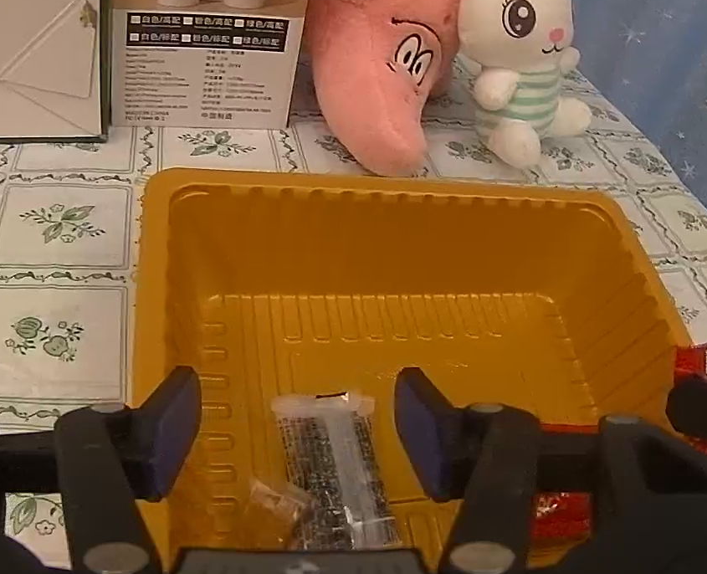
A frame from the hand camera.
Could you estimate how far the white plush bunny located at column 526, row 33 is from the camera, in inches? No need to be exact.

Estimated at 16 inches.

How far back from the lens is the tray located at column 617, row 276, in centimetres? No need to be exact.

33 centimetres or so.

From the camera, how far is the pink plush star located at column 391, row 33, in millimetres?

Around 418 millimetres.

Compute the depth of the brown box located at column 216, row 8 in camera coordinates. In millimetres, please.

Around 367 millimetres.

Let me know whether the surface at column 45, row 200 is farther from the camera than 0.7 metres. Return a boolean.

false

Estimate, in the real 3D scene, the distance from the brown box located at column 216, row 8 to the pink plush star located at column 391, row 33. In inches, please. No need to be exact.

I'd say 5 inches.

